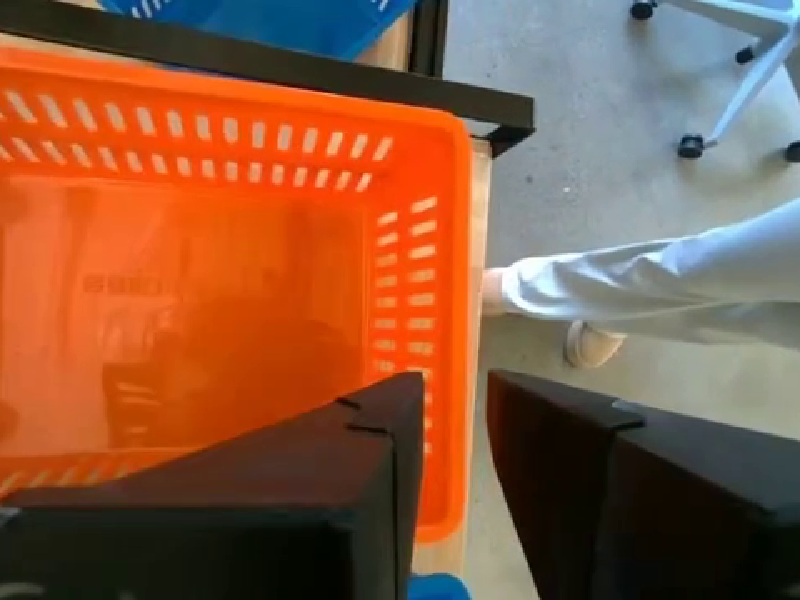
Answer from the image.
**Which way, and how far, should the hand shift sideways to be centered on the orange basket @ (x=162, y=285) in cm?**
left: 9.2 cm

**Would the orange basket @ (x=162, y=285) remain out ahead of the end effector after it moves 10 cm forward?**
no

